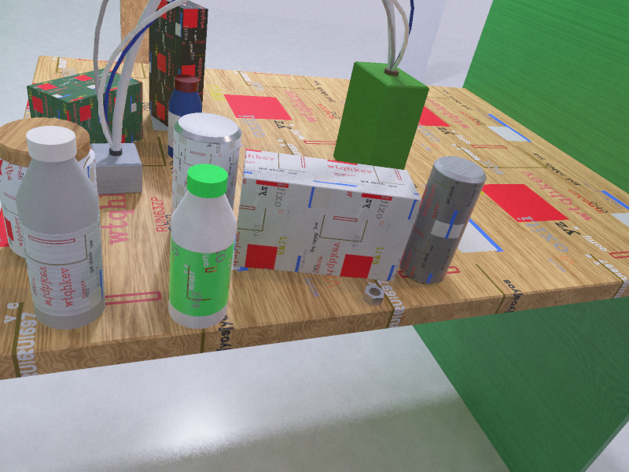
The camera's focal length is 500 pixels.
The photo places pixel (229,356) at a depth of 131.0 cm.
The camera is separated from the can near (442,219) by 50.2 cm.
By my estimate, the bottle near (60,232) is 35.9 cm from the camera.
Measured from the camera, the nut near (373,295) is 51.9 cm away.
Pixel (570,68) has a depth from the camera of 97.7 cm.
